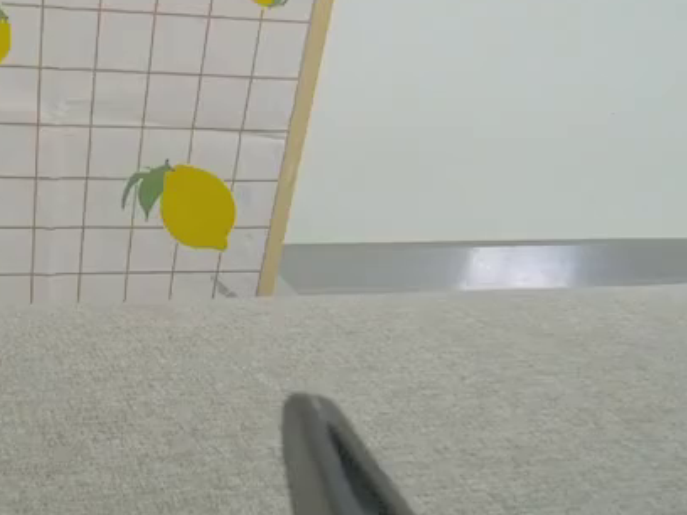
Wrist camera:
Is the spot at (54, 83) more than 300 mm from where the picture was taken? Yes
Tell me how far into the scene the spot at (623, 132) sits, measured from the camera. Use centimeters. 127.6 cm
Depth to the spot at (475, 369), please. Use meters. 0.295 m
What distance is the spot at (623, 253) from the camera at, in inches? 54.8 in
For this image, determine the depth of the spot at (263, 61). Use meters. 0.804 m
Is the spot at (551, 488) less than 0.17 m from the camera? No
